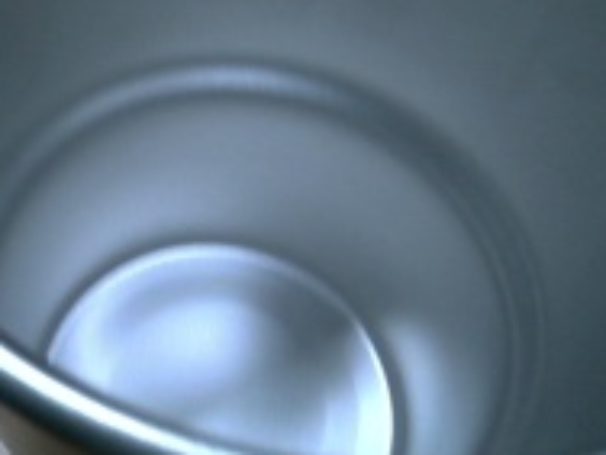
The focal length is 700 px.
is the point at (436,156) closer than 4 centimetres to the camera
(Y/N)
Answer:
N.
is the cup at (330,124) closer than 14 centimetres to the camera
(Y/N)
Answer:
Y.
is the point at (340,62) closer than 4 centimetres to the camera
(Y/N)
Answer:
N.
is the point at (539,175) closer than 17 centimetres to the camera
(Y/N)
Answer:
Y.
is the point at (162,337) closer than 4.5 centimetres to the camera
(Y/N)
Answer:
N.
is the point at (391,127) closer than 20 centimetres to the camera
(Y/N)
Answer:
Y.
